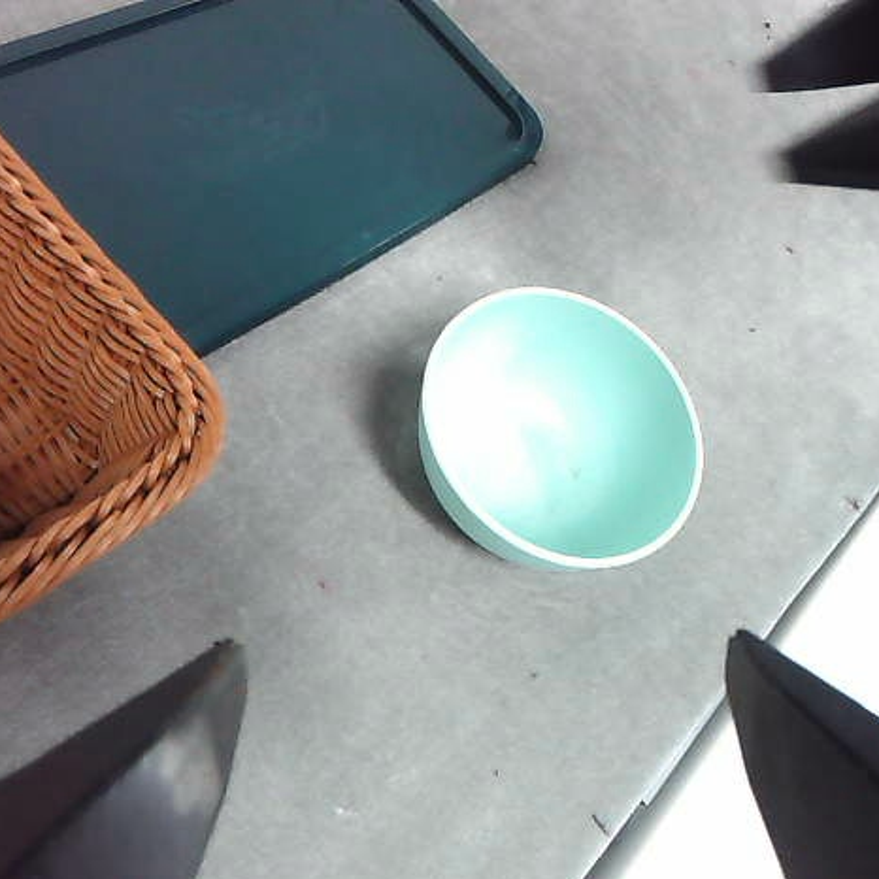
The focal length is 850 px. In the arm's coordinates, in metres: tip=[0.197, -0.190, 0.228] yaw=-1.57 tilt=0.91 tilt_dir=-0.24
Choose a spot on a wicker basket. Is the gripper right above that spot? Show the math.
Wicker basket: pixel (25, 434)
Going straight down, the gripper lands at: (313, 823)
Offset right in the image ≈ -0.116 m
Offset up in the image ≈ 0.122 m
Image right, in the arm's axes = (cos(yaw), sin(yaw)) = (cos(-1.57), sin(-1.57)) = (0.001, -1.000)
Image up, in the arm's axes = (-sin(yaw), cos(yaw)) = (1.000, 0.001)
Move = offset right × image right + offset up × image up = -0.116 × (0.001, -1.000) + 0.122 × (1.000, 0.001) = (0.122, 0.116) m
New position = tip + move = (0.197, -0.190) + (0.122, 0.116) = (0.319, -0.074) m
Distance to move = √(0.122² + 0.116²) = 0.168 m
Lined up (within 0.02 m)? 0.168 ≥ 0.02, so no
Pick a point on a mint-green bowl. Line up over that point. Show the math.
Mint-green bowl: pixel (561, 427)
Going straight down, the gripper lands at: (313, 823)
Offset right in the image ≈ 0.098 m
Offset up in the image ≈ 0.175 m
Image right, in the arm's axes = (cos(yaw), sin(yaw)) = (cos(-1.57), sin(-1.57)) = (0.001, -1.000)
Image up, in the arm's axes = (-sin(yaw), cos(yaw)) = (1.000, 0.001)
Move = offset right × image right + offset up × image up = 0.098 × (0.001, -1.000) + 0.175 × (1.000, 0.001) = (0.175, -0.098) m
New position = tip + move = (0.197, -0.190) + (0.175, -0.098) = (0.372, -0.288) m
Distance to move = √(0.175² + (-0.098)²) = 0.201 m
Already lined up (within 0.02 m)? 0.201 ≥ 0.02, so no
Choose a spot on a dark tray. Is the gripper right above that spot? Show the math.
Dark tray: pixel (251, 153)
Going straight down, the gripper lands at: (313, 823)
Offset right in the image ≈ -0.059 m
Offset up in the image ≈ 0.280 m
Image right, in the arm's axes = (cos(yaw), sin(yaw)) = (cos(-1.57), sin(-1.57)) = (0.001, -1.000)
Image up, in the arm's axes = (-sin(yaw), cos(yaw)) = (1.000, 0.001)
Move = offset right × image right + offset up × image up = -0.059 × (0.001, -1.000) + 0.280 × (1.000, 0.001) = (0.280, 0.059) m
New position = tip + move = (0.197, -0.190) + (0.280, 0.059) = (0.477, -0.131) m
Distance to move = √(0.280² + 0.059²) = 0.286 m
Lined up (within 0.02 m)? 0.286 ≥ 0.02, so no
